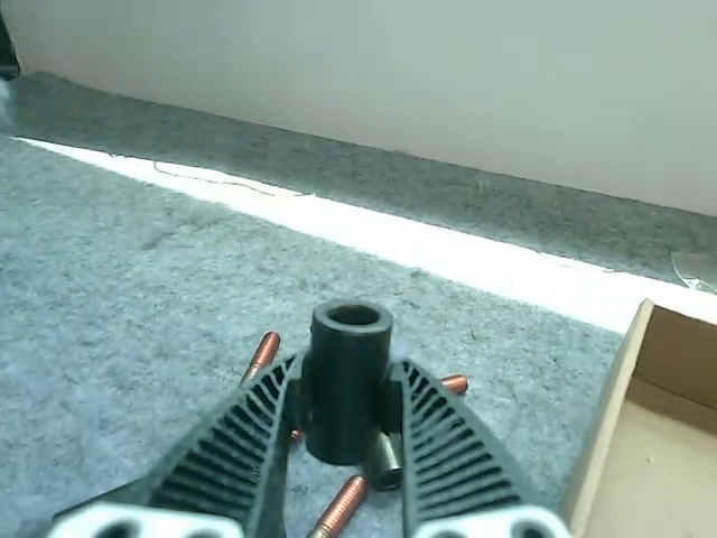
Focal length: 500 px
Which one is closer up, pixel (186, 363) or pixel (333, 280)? pixel (186, 363)
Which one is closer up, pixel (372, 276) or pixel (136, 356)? pixel (136, 356)
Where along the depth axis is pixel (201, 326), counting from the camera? 29.8 centimeters
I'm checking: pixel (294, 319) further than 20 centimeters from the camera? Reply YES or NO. YES
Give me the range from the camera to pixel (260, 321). 30.3 centimeters
